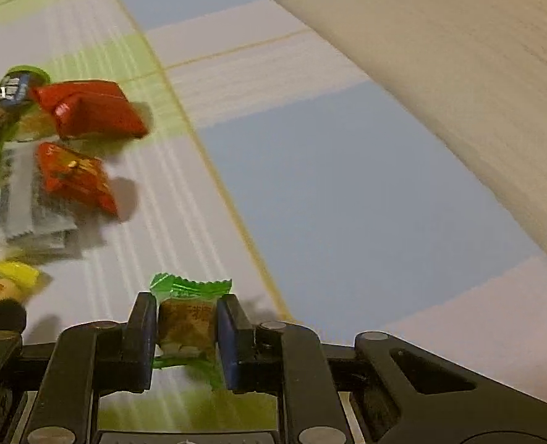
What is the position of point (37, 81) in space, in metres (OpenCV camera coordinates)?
(-0.166, -0.101, 0.288)

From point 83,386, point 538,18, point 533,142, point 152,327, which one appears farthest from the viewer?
point 533,142

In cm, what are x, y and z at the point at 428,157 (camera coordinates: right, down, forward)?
(8.3, -3.3, 23.6)

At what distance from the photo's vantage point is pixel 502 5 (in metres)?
0.17

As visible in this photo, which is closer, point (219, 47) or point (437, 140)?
point (437, 140)

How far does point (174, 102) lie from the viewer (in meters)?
0.28

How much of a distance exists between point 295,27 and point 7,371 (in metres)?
0.32

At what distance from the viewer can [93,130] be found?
0.24m

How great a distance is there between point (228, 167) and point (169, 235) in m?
0.05

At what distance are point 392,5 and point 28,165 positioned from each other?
221 mm

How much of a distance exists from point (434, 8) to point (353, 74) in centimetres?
8.6

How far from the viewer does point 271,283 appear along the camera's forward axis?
19.4 centimetres

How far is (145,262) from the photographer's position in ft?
0.67

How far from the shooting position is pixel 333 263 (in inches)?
7.85

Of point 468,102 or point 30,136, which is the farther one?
point 30,136

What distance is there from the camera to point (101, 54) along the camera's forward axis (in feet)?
1.08

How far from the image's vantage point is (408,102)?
0.26m

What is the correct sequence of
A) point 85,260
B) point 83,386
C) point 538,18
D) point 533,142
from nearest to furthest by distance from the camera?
1. point 83,386
2. point 538,18
3. point 533,142
4. point 85,260

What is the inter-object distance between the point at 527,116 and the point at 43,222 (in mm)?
226

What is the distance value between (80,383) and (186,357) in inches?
2.45

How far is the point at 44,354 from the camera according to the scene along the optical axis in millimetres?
82

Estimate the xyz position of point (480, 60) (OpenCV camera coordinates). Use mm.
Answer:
(101, -73, 195)

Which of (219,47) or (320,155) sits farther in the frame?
(219,47)
